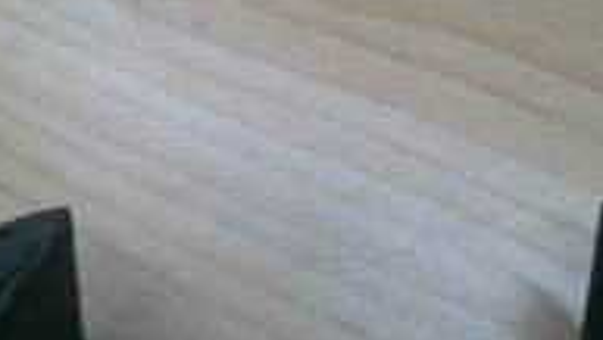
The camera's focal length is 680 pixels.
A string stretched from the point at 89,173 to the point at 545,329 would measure 8.2 cm.
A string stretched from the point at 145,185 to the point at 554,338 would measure 7.3 cm.
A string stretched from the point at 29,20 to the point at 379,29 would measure 7.1 cm.
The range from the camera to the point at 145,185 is 12.0 cm.
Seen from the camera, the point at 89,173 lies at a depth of 12.1 cm.
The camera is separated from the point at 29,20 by 13.8 cm.
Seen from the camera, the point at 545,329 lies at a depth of 10.9 cm.
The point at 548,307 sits 11.1 cm from the camera.
